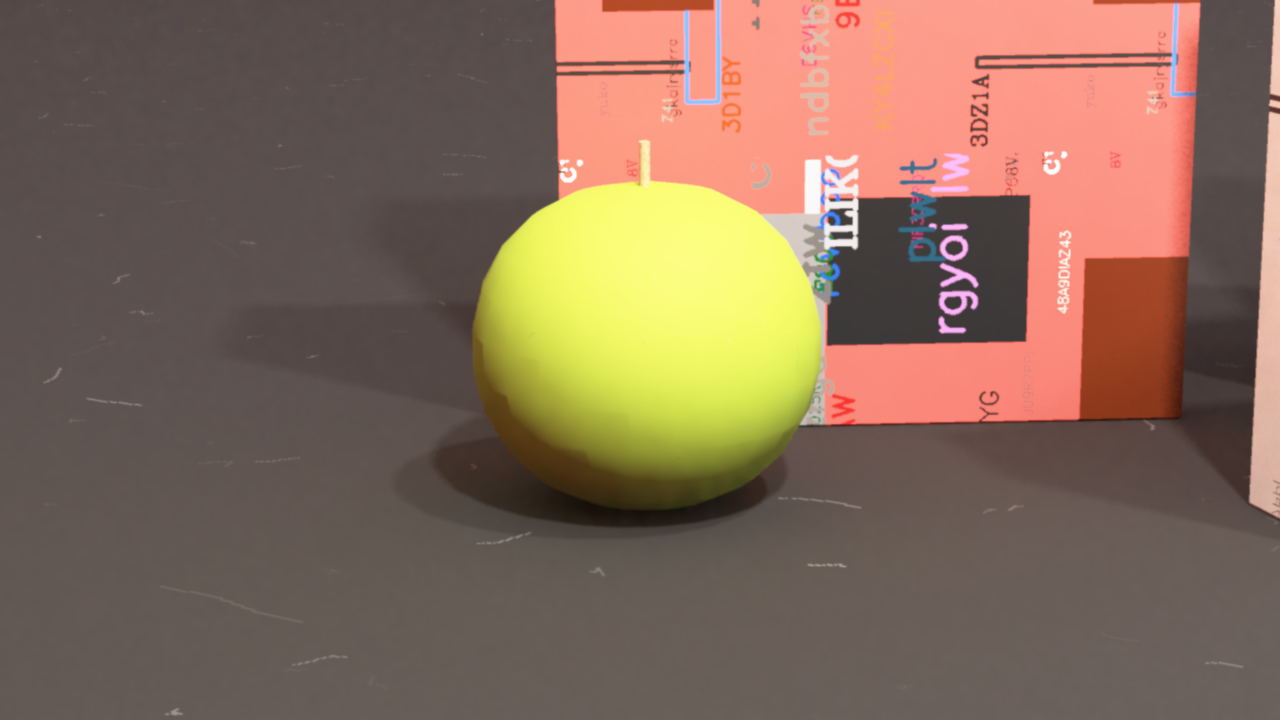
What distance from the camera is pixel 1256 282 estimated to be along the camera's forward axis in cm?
80.5

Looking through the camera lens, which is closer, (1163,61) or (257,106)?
(1163,61)

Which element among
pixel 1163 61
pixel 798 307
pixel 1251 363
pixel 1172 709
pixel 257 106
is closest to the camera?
pixel 1172 709

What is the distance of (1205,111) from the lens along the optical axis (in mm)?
1156

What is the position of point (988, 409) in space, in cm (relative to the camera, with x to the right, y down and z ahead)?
(9.0, 1.3, 64.5)

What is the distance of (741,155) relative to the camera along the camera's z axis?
62.7cm

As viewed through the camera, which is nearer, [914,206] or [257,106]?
[914,206]

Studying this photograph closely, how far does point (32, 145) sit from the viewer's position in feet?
3.60

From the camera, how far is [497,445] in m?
0.63

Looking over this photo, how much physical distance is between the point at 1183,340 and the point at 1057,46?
83mm

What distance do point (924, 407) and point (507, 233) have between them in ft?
0.93

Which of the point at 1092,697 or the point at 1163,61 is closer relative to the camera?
the point at 1092,697

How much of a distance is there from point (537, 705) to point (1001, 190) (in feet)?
0.74

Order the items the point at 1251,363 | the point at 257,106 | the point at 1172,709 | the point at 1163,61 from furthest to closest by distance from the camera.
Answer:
the point at 257,106, the point at 1251,363, the point at 1163,61, the point at 1172,709

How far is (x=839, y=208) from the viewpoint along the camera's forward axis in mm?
631

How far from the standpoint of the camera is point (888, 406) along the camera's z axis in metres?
0.64

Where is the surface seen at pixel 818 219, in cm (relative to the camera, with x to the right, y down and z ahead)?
(4.5, -3.5, 63.1)

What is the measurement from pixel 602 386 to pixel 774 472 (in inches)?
3.15

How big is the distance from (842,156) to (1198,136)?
1.640 feet

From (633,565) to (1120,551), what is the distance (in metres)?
0.11

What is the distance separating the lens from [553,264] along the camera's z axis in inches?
21.61

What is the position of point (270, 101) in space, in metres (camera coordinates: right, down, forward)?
(-0.180, -0.126, 1.219)

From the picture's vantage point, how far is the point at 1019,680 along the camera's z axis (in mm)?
473
